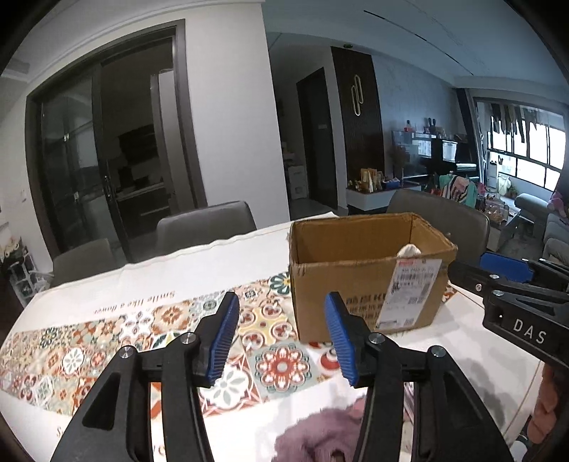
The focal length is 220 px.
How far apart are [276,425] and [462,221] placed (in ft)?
1.941

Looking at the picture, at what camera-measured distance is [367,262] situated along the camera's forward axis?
9.39 inches

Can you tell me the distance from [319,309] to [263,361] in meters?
0.122

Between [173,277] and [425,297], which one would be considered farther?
[173,277]

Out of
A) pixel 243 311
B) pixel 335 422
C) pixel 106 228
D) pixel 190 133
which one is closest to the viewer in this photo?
pixel 335 422

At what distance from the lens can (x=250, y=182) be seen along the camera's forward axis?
58.79 inches

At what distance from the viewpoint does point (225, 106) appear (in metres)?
1.232

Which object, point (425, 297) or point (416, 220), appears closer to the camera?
point (425, 297)

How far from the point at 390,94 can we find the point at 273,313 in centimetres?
337.8

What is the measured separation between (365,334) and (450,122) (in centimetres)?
485.6

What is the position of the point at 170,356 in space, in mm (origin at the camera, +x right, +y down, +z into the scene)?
(-41, 42, 65)

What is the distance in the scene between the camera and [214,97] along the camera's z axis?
3.879 ft

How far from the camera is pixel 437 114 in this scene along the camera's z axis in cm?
268.3

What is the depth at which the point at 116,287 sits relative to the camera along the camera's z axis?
522 millimetres

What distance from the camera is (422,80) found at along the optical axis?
7.759ft

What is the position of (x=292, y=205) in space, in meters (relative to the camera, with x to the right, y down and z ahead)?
(0.176, -0.602, 3.579)

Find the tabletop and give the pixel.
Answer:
[480, 355]

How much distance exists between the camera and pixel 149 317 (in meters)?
0.399
